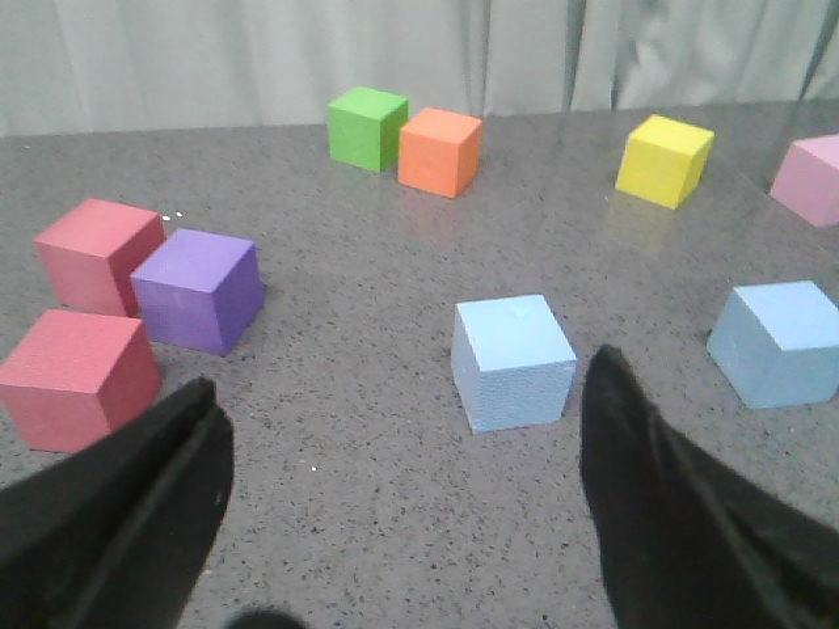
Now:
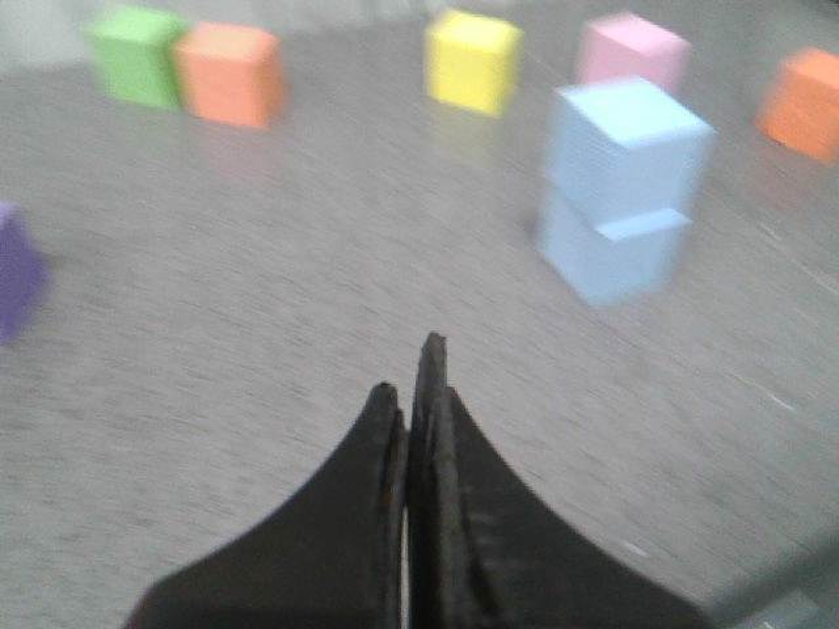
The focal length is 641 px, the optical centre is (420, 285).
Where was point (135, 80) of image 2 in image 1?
[353, 146]
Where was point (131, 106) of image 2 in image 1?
[345, 167]
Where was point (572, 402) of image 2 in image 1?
hidden
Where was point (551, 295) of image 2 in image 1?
[716, 397]
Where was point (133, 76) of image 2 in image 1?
[352, 142]
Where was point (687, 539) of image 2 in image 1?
out of view
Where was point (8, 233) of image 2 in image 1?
[245, 264]
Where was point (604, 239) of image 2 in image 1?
[782, 350]
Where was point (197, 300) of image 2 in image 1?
[380, 343]
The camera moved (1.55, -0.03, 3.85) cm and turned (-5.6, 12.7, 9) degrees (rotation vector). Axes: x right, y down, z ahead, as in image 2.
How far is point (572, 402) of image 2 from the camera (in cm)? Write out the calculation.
Same point in image 1: hidden, so can't triangulate
Depth by eye ~ 36.6 cm
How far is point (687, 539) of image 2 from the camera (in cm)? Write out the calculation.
Same point in image 1: out of view, so can't triangulate
Depth by eye ~ 31.0 cm
